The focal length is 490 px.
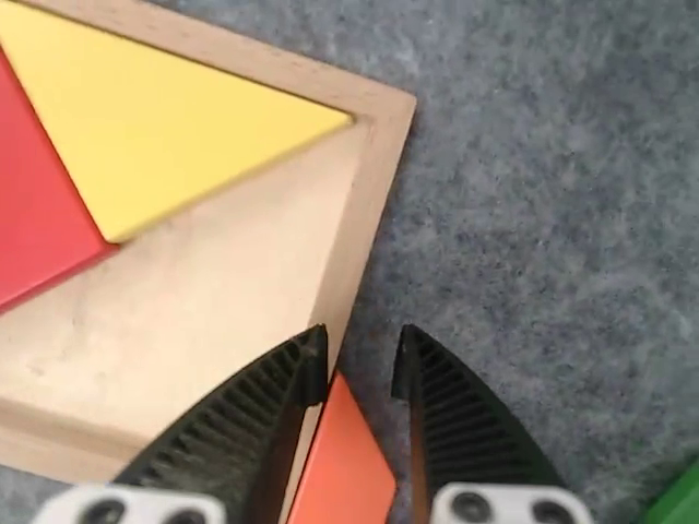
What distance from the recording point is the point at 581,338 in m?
0.143

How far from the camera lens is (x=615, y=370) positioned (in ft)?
0.469

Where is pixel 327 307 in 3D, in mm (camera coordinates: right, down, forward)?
(-5, 14, 140)

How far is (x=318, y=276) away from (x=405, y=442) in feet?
0.178

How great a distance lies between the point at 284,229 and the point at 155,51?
0.190 ft

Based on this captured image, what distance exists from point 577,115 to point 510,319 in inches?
2.37

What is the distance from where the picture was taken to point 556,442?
144 millimetres

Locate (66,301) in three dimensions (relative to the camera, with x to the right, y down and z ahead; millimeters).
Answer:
(-79, 13, 141)

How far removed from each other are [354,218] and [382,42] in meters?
0.050

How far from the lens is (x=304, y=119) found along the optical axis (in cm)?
13.4

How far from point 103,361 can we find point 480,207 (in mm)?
116

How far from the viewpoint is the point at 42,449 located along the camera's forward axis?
13.9cm

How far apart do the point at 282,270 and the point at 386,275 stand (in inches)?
1.16

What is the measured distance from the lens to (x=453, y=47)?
0.453 ft

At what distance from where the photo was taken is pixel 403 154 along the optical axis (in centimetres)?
14.0

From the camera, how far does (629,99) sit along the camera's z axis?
140 mm

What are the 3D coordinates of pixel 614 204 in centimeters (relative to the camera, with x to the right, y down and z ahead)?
(7.6, -1.5, 14.1)

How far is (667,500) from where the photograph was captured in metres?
0.142
